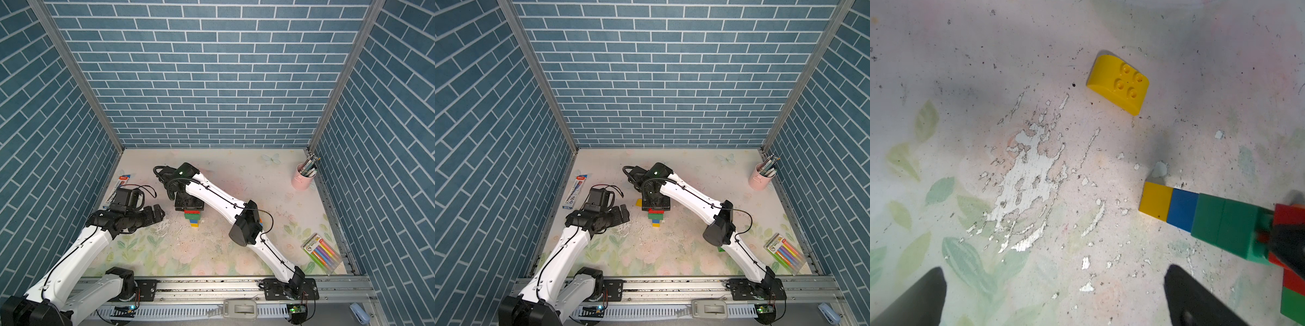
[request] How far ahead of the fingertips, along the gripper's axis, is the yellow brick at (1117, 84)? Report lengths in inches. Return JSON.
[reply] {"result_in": 5.9}
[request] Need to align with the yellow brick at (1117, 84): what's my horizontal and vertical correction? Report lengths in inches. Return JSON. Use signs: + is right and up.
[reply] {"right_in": 2.4, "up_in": 1.5}
